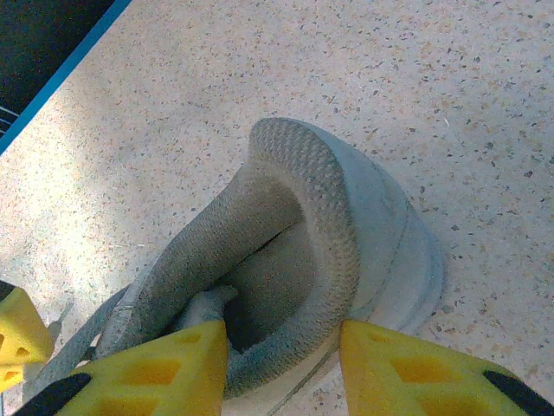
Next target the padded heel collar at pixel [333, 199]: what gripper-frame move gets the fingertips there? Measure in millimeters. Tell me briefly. 12mm right, 39mm up and 5mm forward, gripper frame.
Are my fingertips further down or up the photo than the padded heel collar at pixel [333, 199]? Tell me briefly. The fingertips are further down in the photo.
